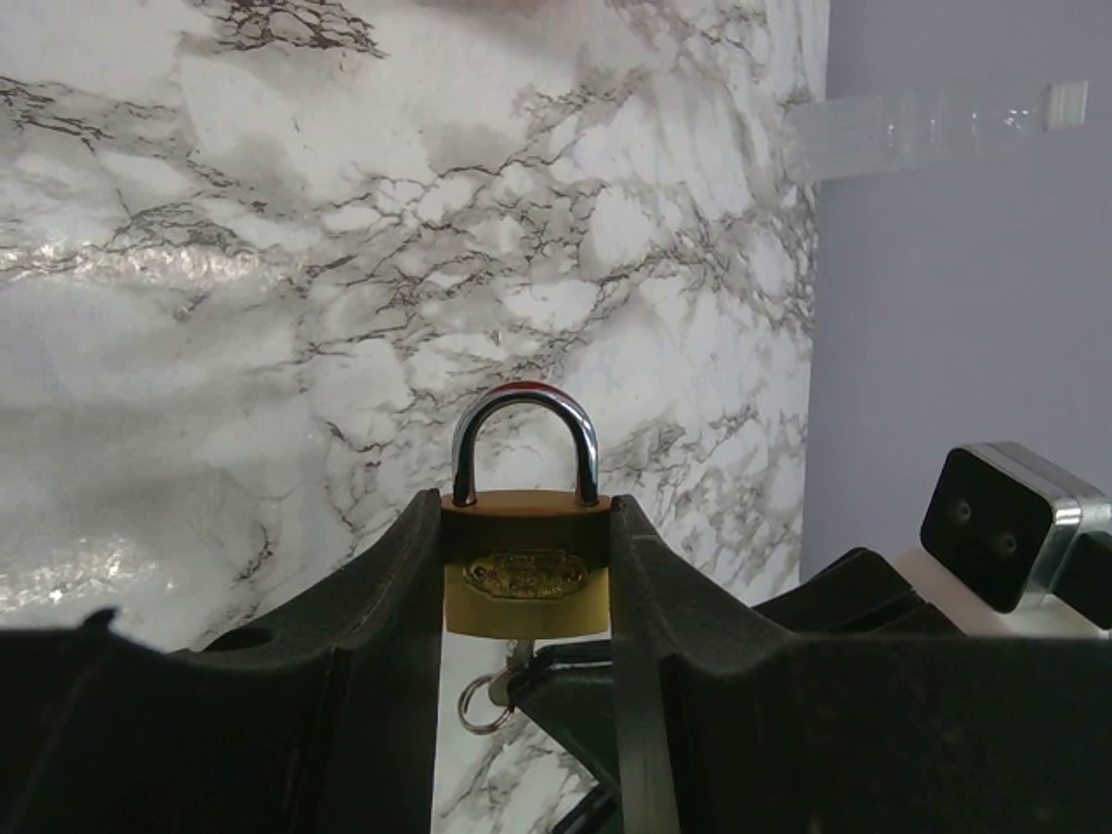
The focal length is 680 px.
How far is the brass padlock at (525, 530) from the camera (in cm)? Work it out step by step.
Actual span ~ 5.6 cm
Endpoints: (525, 383), (525, 638)
Apparent span = 638 - 383 = 255 px
Distance from the camera = focal length * actual span / apparent span = 680 * 5.6 / 255 = 14.9 cm
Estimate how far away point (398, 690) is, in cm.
9.1
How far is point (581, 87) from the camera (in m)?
0.34
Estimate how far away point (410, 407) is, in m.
0.27
